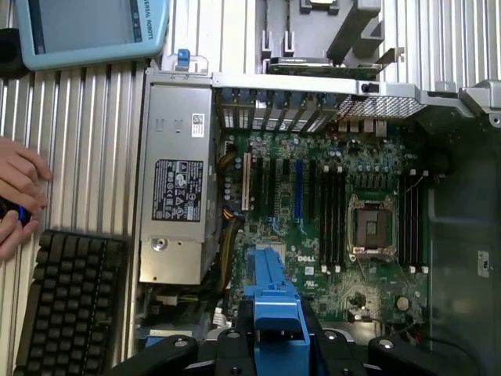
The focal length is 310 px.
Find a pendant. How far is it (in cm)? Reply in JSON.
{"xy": [87, 27], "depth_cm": 47.3}
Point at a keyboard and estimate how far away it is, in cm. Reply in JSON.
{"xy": [71, 306], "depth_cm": 43.9}
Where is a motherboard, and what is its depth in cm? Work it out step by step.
Pixel: (344, 197)
Opposite edges: (325, 132), (329, 323)
Size in pixels = sqrt((329 - 325)^2 + (323 - 132)^2) = 191 px
Real size: about 29.4 cm
Depth = focal length * real size / size in pixels = 310 * 29.4 / 191 = 47.7 cm
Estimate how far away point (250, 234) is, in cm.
46.9
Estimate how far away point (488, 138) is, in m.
0.362
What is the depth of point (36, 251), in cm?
47.7
